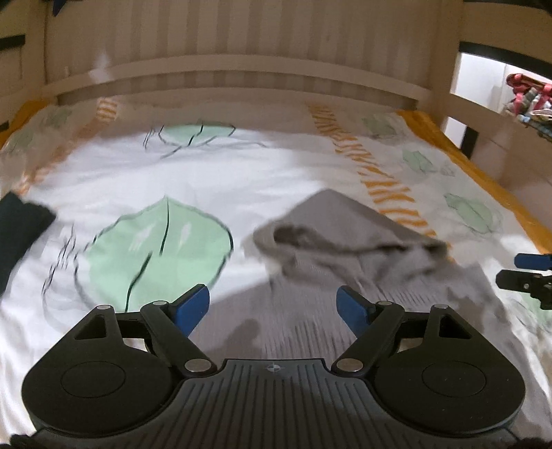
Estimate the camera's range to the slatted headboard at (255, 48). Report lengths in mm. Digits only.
817
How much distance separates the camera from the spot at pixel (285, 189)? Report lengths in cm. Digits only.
46.8
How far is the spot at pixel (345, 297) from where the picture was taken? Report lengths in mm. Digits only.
124
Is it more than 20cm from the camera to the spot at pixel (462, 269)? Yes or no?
yes
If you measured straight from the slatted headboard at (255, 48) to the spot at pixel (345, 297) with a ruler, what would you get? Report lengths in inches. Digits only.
40.3
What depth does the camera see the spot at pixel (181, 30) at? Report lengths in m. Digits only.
0.728
